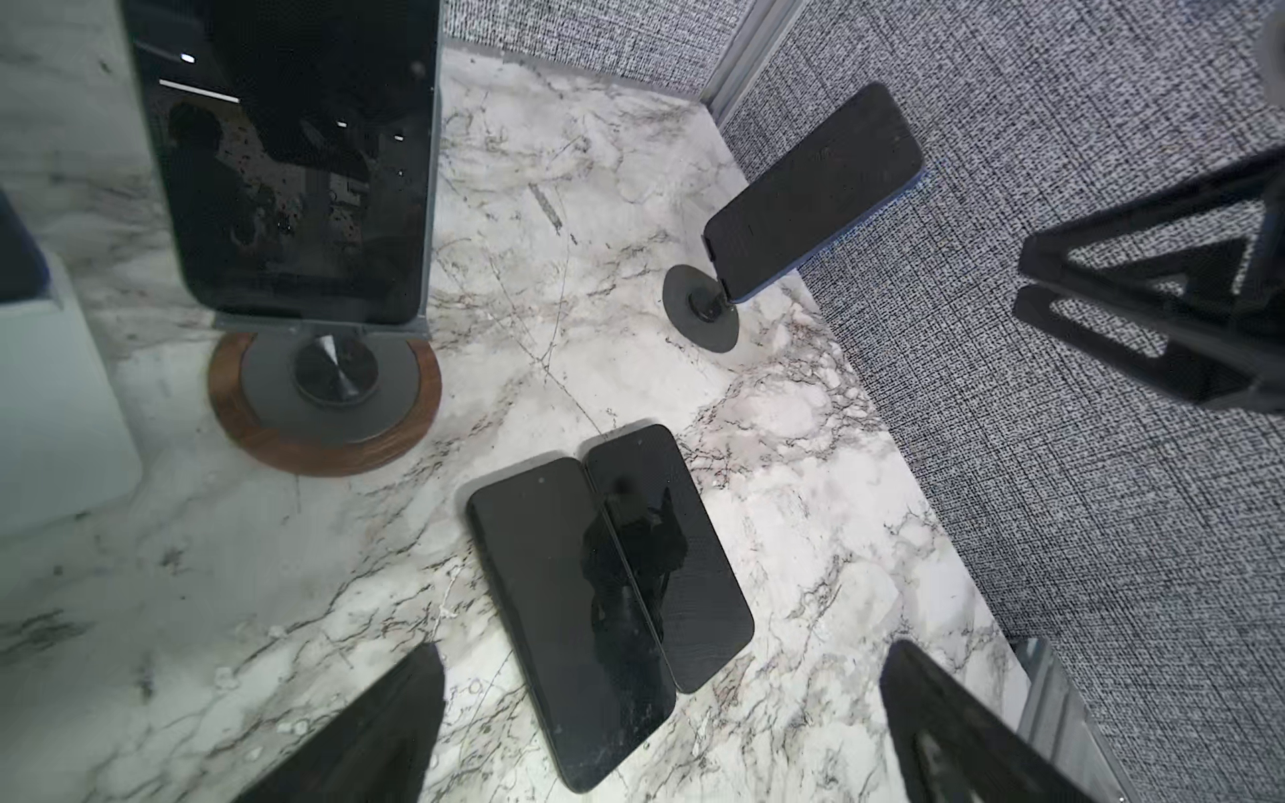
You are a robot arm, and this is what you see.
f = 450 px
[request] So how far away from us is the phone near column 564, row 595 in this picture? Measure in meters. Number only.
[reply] 0.240
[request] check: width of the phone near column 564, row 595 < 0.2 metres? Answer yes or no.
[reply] yes
